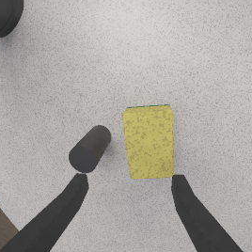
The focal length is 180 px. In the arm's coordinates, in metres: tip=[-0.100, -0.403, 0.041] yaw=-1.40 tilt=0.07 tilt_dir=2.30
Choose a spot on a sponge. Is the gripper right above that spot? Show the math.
Sponge: pixel (150, 141)
Going straight down, the gripper lands at: (139, 136)
Offset right in the picture ~ 0.013 m
Offset up in the picture ~ -0.006 m
Picture right, in the arm's axes = (cos(yaw), sin(yaw)) = (cos(-1.40), sin(-1.40)) = (0.170, -0.985)
Picture up, in the arm's axes = (-sin(yaw), cos(yaw)) = (0.985, 0.170)
Move = offset right * picture right + offset up * picture up = 0.013 * (0.170, -0.985) + (-0.006) * (0.985, 0.170) = (-0.004, -0.014) m
Target = tip + move = (-0.100, -0.403) + (-0.004, -0.014) = (-0.104, -0.417) m
Length of the move = sqrt((-0.004)**2 + (-0.014)**2) = 0.015 m
Lined up (within 0.02 m)? 0.015 < 0.02, so yes
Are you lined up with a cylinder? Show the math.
Cylinder: pixel (89, 150)
Going straight down, the gripper lands at: (139, 136)
Offset right in the picture ~ -0.049 m
Offset up in the picture ~ -0.003 m
Picture right, in the arm's axes = (cos(yaw), sin(yaw)) = (cos(-1.40), sin(-1.40)) = (0.170, -0.985)
Picture up, in the arm's axes = (-sin(yaw), cos(yaw)) = (0.985, 0.170)
Move = offset right * picture right + offset up * picture up = -0.049 * (0.170, -0.985) + (-0.003) * (0.985, 0.170) = (-0.011, 0.048) m
Target = tip + move = (-0.100, -0.403) + (-0.011, 0.048) = (-0.111, -0.355) m
Length of the move = sqrt((-0.011)**2 + 0.048**2) = 0.049 m
Lined up (within 0.02 m)? 0.049 >= 0.02, so no
